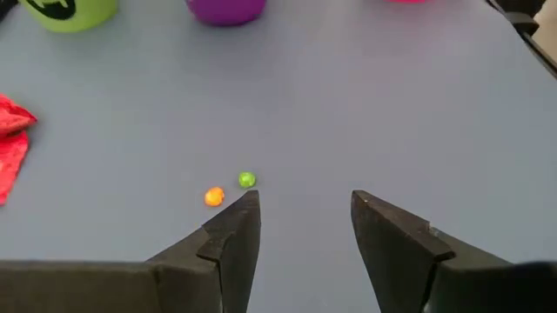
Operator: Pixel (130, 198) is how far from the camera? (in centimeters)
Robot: 24.5 cm
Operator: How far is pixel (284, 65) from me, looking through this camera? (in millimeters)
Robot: 339 mm
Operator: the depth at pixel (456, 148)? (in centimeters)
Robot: 26.1 cm
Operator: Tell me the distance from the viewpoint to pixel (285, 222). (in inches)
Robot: 9.0 in
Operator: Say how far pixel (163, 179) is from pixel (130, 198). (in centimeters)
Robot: 3.1 cm
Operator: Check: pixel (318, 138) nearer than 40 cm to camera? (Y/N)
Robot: Y
